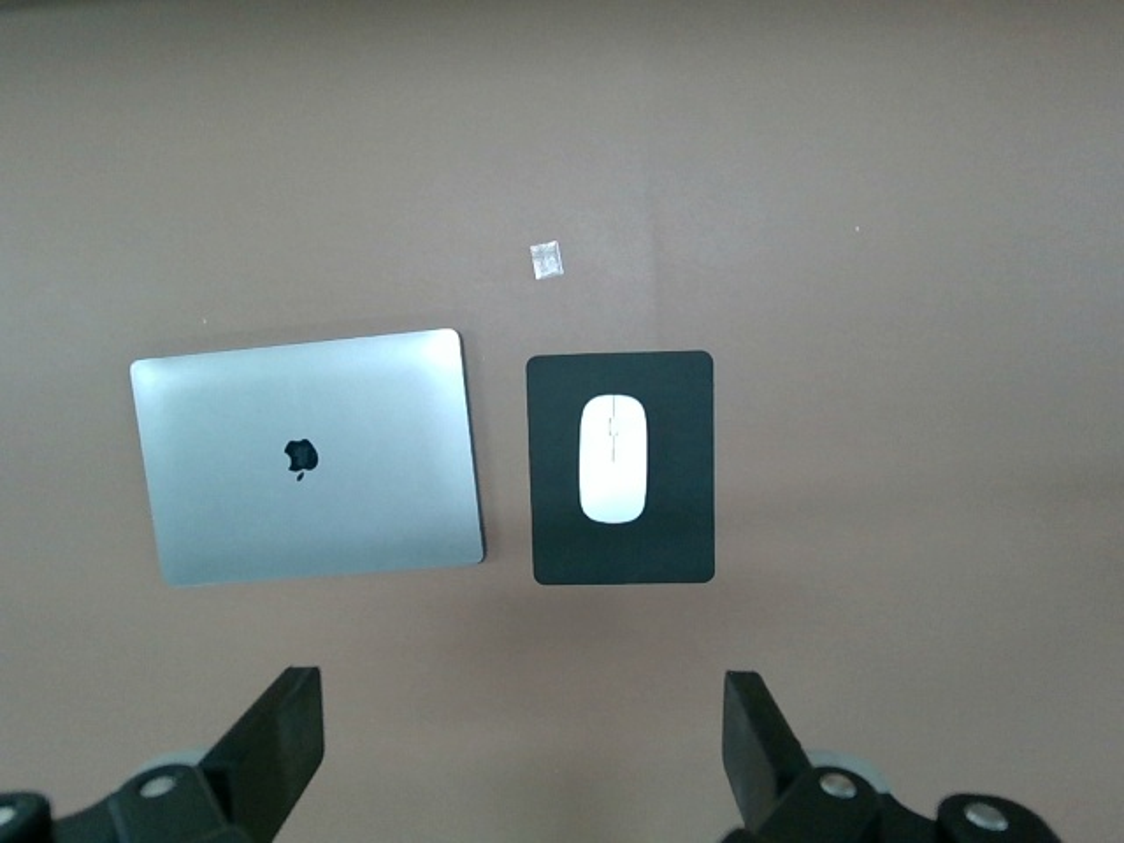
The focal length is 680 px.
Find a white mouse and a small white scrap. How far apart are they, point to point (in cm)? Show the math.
White mouse: at (615, 422), depth ≈ 60.0 cm
Small white scrap: at (545, 255), depth ≈ 59.2 cm
Gap in the image plane ≈ 15.8 cm
Depth gap = 60.0 - 59.2 = 0.8 cm
Total distance = sqrt(gap in the image plane^2 + depth gap^2) = sqrt(15.8^2 + 0.8^2) = 15.8 cm
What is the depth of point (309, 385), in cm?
60.9
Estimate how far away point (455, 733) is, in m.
0.643
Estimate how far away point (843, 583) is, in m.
0.607
